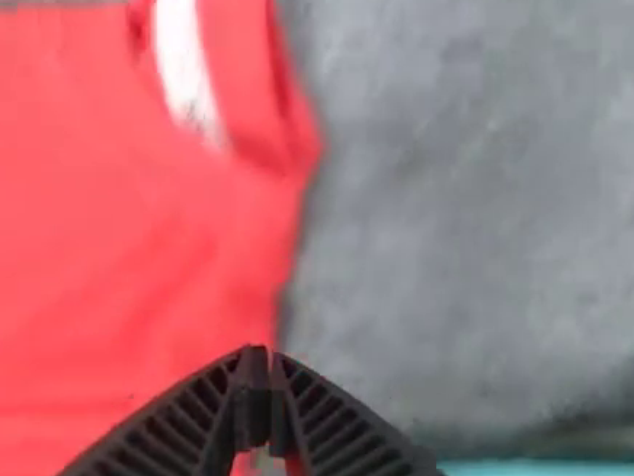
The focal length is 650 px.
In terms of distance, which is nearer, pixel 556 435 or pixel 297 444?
pixel 297 444

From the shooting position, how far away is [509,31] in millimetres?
210

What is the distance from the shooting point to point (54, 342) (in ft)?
0.652

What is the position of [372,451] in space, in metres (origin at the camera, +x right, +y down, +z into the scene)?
(0.009, 0.034, 0.103)

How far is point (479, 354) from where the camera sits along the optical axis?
0.217 meters

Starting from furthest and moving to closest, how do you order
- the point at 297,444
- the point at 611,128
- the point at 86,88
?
the point at 611,128 → the point at 86,88 → the point at 297,444

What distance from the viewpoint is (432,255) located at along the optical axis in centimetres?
21.2

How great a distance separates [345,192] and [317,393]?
0.320 ft

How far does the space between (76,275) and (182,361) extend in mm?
41

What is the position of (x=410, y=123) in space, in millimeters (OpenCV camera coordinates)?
(30, -36, 208)

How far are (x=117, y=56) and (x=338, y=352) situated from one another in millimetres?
113

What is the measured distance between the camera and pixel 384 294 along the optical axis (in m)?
0.211

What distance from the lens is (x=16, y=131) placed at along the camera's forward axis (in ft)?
0.618

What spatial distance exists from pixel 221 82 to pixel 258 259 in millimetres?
54

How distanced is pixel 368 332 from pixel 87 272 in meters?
0.089

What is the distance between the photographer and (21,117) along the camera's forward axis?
188 mm

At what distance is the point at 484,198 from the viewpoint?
0.213 meters

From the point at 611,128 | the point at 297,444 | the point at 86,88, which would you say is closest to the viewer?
the point at 297,444

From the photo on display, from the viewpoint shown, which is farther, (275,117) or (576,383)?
(576,383)

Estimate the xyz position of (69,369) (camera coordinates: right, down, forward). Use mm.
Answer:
(-76, 40, 200)

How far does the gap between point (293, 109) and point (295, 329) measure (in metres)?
0.069

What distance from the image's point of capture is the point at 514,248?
0.215m
